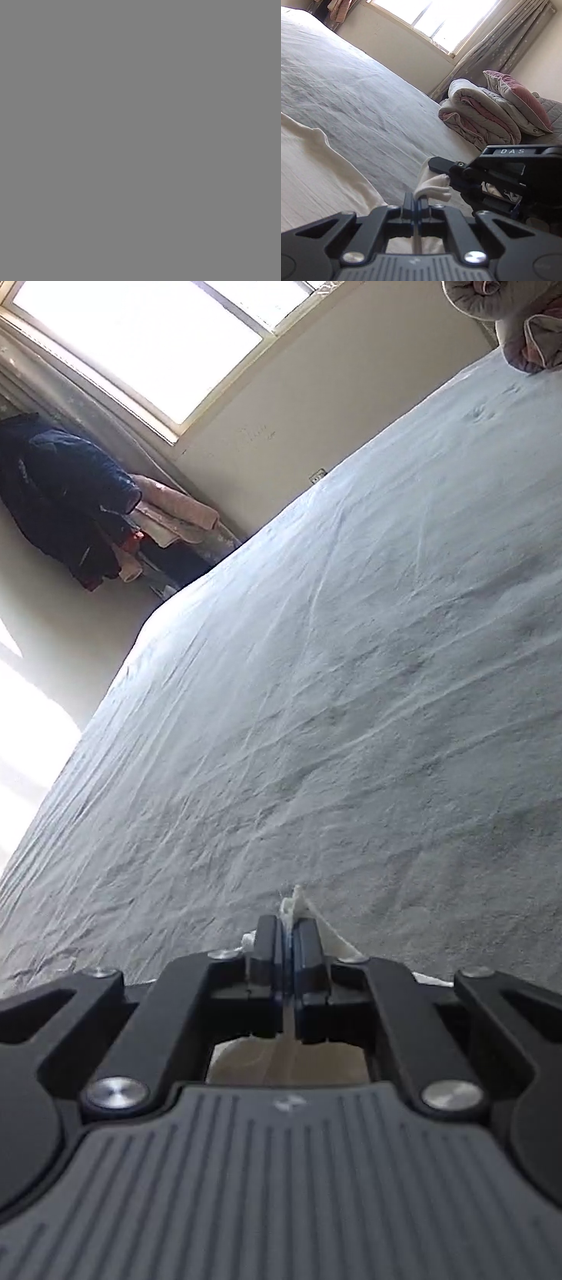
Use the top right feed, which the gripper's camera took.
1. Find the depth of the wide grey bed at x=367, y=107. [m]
0.565 m.
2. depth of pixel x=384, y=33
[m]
2.401 m.
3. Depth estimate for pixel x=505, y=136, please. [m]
1.166 m.
